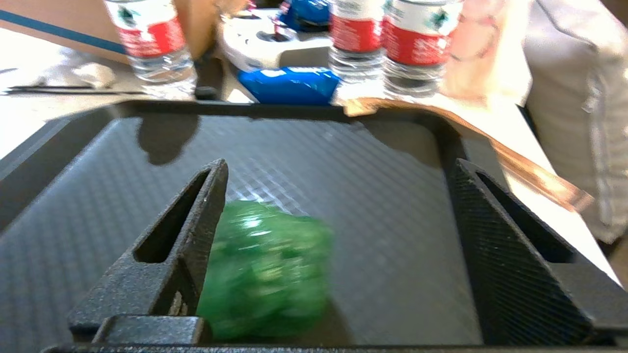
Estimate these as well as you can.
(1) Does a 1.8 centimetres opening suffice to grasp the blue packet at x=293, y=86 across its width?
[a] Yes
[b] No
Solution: b
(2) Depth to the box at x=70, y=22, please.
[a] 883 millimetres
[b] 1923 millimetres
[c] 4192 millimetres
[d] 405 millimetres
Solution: d
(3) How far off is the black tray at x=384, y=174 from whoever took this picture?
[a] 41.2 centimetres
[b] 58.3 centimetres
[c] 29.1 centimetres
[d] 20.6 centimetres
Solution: c
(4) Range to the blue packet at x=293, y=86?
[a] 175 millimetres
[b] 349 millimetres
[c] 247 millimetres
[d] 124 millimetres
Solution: b
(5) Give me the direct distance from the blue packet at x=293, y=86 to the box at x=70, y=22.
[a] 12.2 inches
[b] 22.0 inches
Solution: a
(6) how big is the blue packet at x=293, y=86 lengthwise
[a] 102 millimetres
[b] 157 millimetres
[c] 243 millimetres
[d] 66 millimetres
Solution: a
